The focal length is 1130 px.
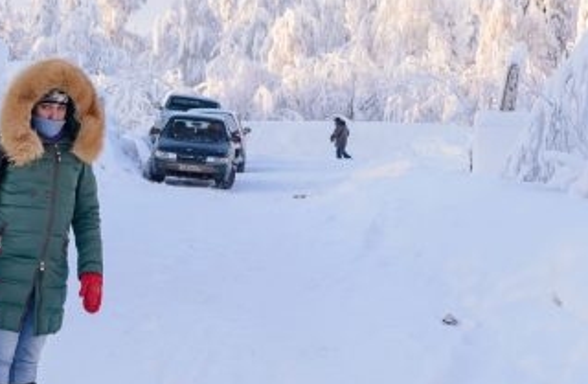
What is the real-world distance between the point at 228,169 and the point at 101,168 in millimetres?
2612

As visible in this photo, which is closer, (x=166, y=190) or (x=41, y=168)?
(x=41, y=168)

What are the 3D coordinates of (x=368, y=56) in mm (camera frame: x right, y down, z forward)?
(4005, -7340, 61277)

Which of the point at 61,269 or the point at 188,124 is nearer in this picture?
the point at 61,269

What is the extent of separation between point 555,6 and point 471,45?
14.7m

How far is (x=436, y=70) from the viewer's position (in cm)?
5632

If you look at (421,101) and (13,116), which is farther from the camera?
(421,101)

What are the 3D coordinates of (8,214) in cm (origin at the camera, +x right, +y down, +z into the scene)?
(-129, 10, 505)

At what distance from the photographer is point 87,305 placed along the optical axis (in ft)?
17.1

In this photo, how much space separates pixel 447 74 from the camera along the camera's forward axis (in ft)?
184

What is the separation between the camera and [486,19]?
6070 centimetres

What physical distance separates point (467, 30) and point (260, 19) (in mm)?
19792

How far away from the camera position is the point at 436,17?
67.0 meters

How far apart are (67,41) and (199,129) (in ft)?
125

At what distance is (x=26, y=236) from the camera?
5083 mm

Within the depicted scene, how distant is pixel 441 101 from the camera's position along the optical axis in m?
54.5

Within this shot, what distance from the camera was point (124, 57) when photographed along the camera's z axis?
60.7 m

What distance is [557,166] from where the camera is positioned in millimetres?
14394

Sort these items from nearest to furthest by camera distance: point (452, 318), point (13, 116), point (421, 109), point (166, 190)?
point (13, 116)
point (452, 318)
point (166, 190)
point (421, 109)

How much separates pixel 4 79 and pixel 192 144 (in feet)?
13.4

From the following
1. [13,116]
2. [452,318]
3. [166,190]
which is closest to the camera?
[13,116]

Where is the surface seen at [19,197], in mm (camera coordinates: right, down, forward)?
(-1241, 26, 5061)

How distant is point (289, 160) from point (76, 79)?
31.7 metres
